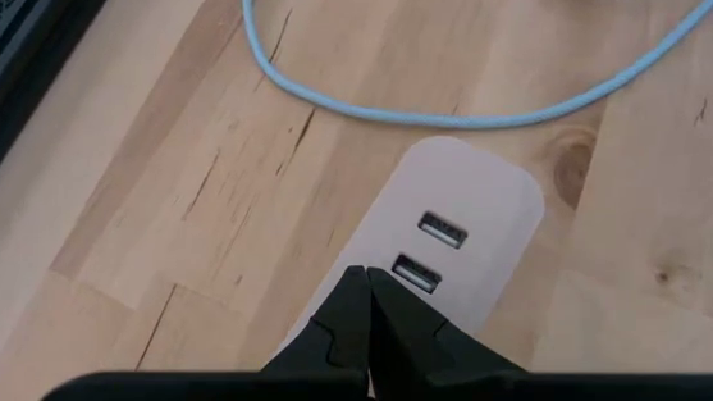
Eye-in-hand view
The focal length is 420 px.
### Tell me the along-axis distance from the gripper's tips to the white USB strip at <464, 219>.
Approx. 1.3 in.

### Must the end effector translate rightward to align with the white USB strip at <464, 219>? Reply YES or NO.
YES.

